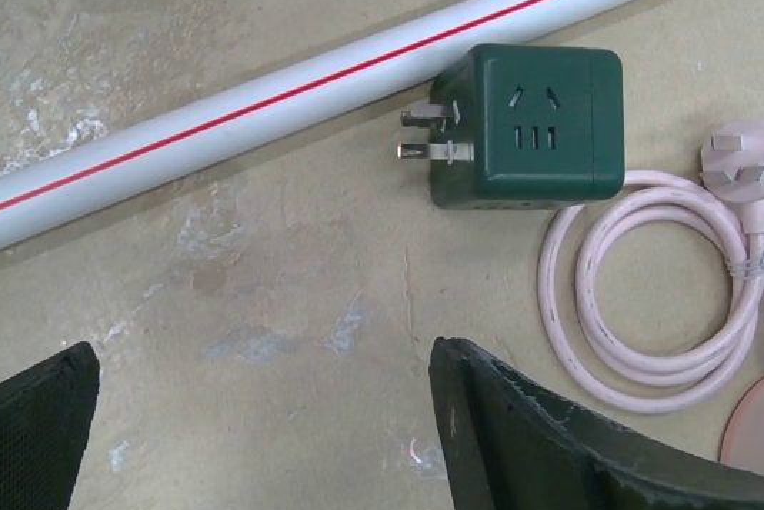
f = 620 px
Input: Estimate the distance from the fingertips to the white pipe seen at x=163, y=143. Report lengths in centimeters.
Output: 11.3 cm
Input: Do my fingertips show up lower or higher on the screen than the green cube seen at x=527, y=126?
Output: lower
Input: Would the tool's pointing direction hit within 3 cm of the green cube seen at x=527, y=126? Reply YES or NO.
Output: NO
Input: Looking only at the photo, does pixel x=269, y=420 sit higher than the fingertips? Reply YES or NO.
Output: NO
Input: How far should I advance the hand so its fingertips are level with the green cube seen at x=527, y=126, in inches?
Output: 3.7 in
